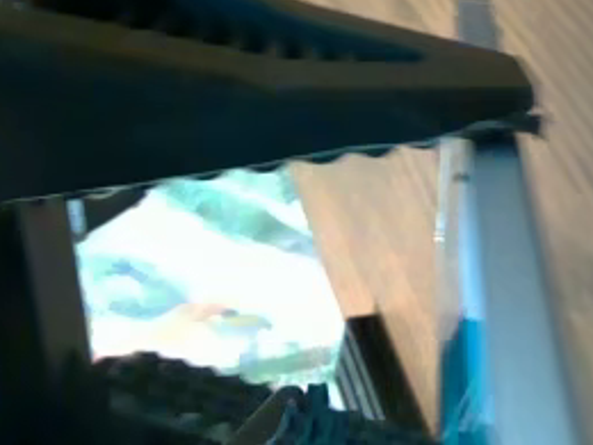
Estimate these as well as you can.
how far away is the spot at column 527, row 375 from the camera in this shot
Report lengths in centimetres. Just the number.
6

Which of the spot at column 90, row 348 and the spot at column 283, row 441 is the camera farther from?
spot at column 90, row 348

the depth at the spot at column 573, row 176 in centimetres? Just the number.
26

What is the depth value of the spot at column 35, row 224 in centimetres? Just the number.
13

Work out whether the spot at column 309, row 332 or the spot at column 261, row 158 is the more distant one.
spot at column 309, row 332

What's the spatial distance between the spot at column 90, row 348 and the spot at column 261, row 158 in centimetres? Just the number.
9

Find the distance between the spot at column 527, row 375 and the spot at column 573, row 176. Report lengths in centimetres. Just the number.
22

